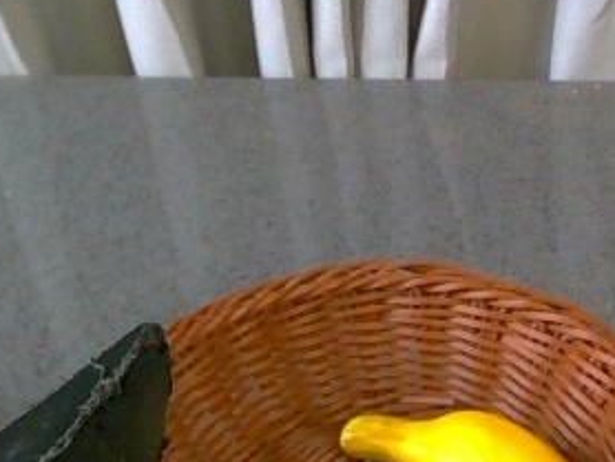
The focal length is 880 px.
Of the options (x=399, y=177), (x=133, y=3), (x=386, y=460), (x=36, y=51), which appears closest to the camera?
(x=386, y=460)

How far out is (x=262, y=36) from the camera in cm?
64.8

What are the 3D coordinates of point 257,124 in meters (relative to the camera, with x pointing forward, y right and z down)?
(0.613, -0.033, -0.073)

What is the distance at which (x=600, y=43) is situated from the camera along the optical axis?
577 millimetres

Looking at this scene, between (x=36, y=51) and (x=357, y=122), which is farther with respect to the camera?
(x=36, y=51)

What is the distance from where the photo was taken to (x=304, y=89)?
0.647 m

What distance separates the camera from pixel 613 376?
0.316m

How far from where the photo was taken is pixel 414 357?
1.224ft

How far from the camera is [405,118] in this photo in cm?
59.7

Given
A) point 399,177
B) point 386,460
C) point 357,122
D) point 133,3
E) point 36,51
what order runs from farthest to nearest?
point 36,51 → point 133,3 → point 357,122 → point 399,177 → point 386,460

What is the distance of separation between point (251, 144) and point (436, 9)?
0.508 ft

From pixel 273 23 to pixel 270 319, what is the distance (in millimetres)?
321

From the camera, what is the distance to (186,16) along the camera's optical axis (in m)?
0.662

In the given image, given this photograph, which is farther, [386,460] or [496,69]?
[496,69]

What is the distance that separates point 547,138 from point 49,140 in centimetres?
33.3

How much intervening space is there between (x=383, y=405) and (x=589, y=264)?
150mm

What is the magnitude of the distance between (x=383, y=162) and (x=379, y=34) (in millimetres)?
114

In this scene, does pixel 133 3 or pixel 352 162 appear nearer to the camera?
pixel 352 162

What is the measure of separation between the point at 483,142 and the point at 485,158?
0.72 inches

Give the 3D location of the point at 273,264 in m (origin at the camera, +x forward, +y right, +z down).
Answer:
(0.492, -0.017, 0.017)

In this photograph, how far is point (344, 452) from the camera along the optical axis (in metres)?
0.365

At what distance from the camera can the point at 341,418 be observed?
0.377m

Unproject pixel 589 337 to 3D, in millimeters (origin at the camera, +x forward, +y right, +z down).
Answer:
(325, 106, 41)
